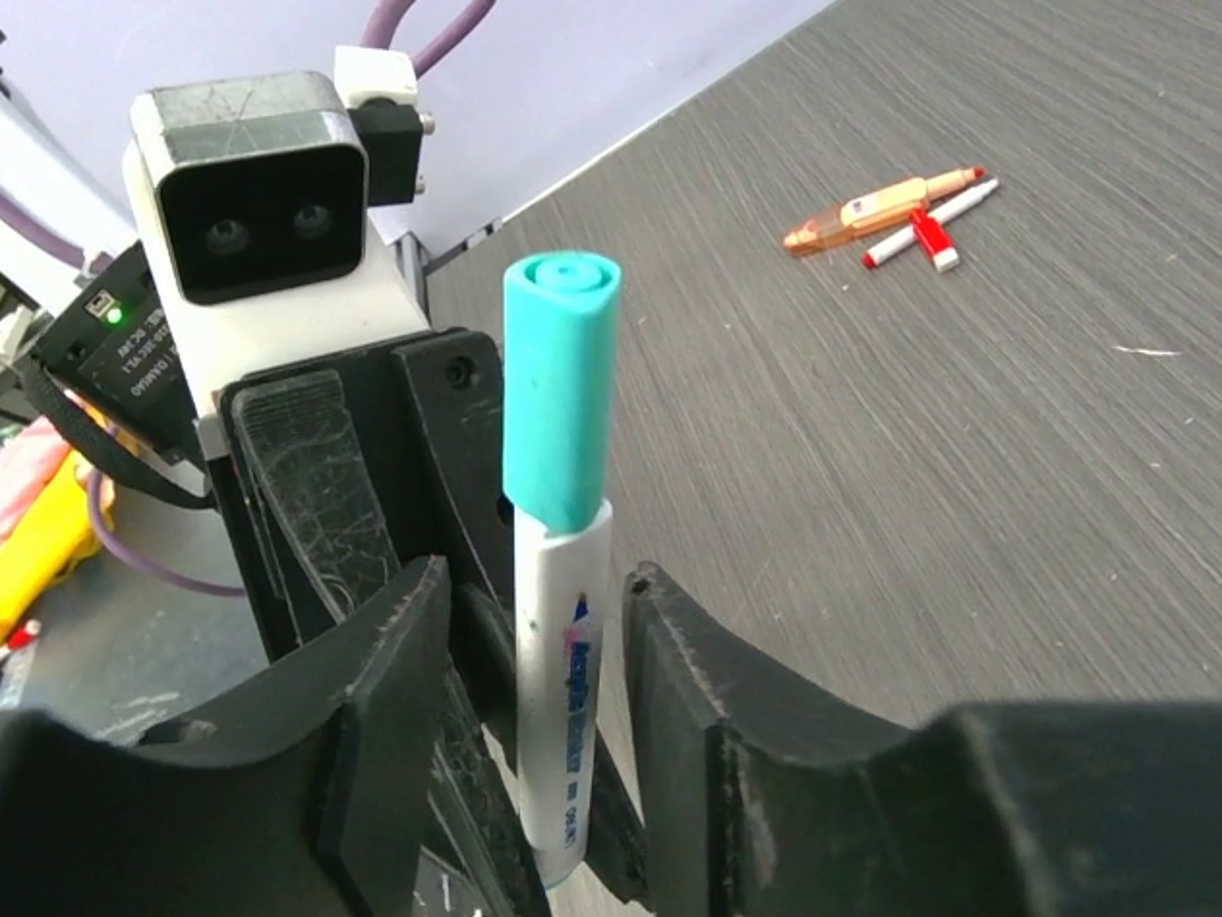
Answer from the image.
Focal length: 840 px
In the frame, the teal pen cap at pixel column 559, row 281 relative to the white pen at pixel column 969, row 198 is on the left.
depth from camera, the teal pen cap at pixel column 559, row 281 vs the white pen at pixel column 969, row 198: closer
